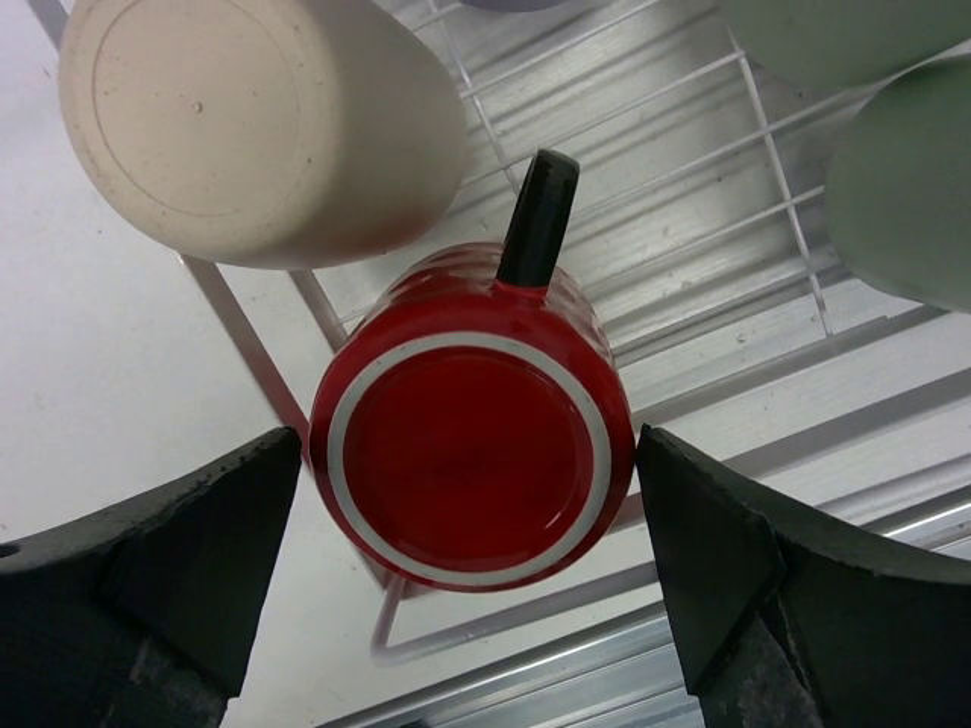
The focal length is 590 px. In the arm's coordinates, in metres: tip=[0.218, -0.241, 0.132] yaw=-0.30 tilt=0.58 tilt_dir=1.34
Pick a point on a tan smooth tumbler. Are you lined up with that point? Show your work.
Tan smooth tumbler: at (258, 122)
Spot straight below the gripper: (462, 466)
Error right in the picture ≈ -0.032 m
Error up in the picture ≈ 0.077 m
Picture right, in the arm's axes = (cos(yaw), sin(yaw)) = (cos(-0.30), sin(-0.30)) = (0.955, -0.296)
Picture up, in the arm's axes = (-sin(yaw), cos(yaw)) = (0.296, 0.955)
Move = error right × picture right + error up × picture up = -0.032 × (0.955, -0.296) + 0.077 × (0.296, 0.955) = (-0.008, 0.083) m
Goal = tip + move = (0.218, -0.241) + (-0.008, 0.083) = (0.210, -0.158) m
Distance to move = √((-0.008)² + 0.083²) = 0.083 m
Lined up (within 0.02 m)? 0.083 ≥ 0.02, so no
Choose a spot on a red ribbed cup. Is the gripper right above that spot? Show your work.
Red ribbed cup: at (471, 463)
Spot straight below the gripper: (462, 466)
Error right in the picture ≈ 0.003 m
Error up in the picture ≈ 0.004 m
Picture right, in the arm's axes = (cos(yaw), sin(yaw)) = (cos(-0.30), sin(-0.30)) = (0.955, -0.296)
Picture up, in the arm's axes = (-sin(yaw), cos(yaw)) = (0.296, 0.955)
Move = error right × picture right + error up × picture up = 0.003 × (0.955, -0.296) + 0.004 × (0.296, 0.955) = (0.004, 0.003) m
Goal = tip + move = (0.218, -0.241) + (0.004, 0.003) = (0.222, -0.238) m
Distance to move = √(0.004² + 0.003²) = 0.005 m
Lined up (within 0.02 m)? 0.005 < 0.02, so yes
